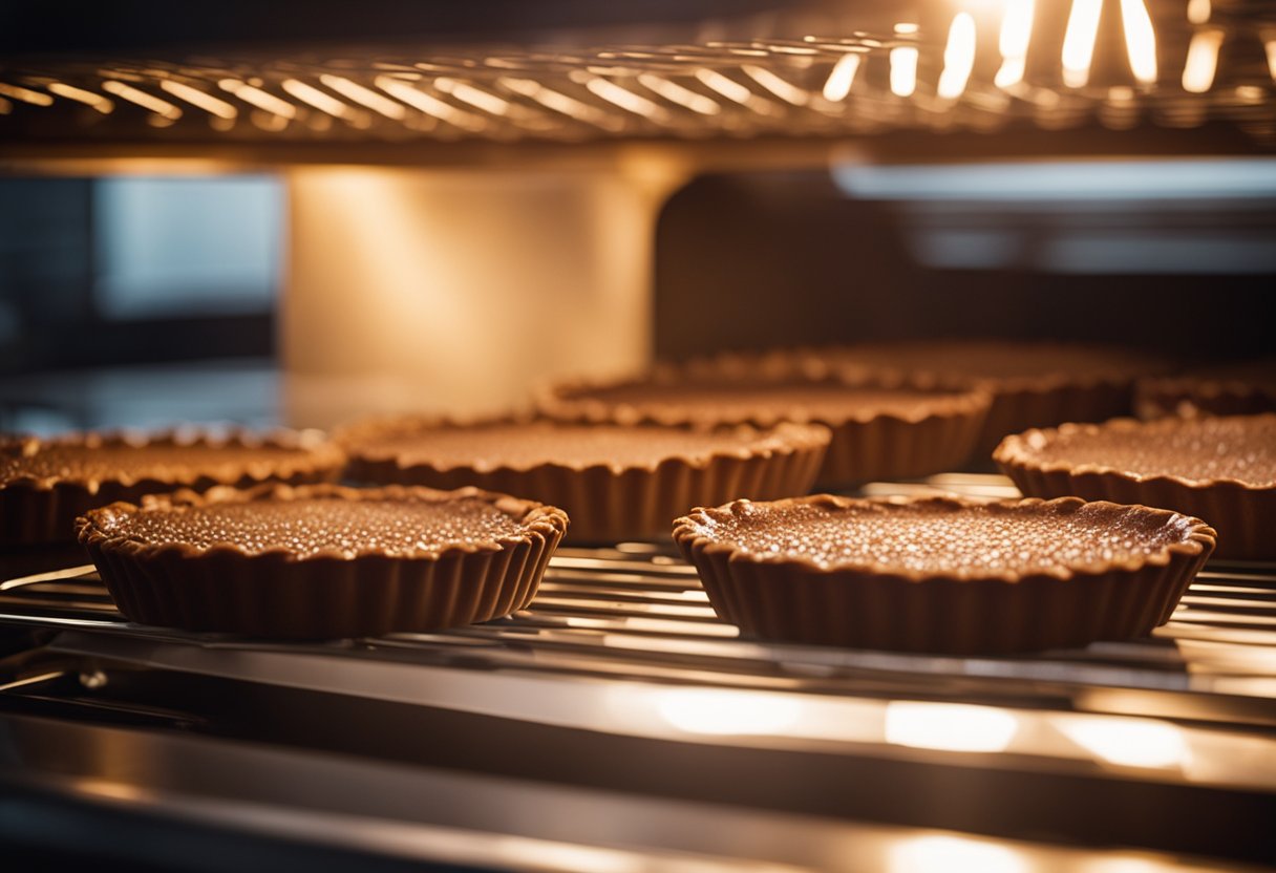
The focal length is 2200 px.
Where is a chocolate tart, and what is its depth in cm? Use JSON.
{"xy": [942, 572], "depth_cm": 43.3}
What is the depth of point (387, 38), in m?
0.529
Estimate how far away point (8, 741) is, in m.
0.430
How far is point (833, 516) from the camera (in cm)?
52.0
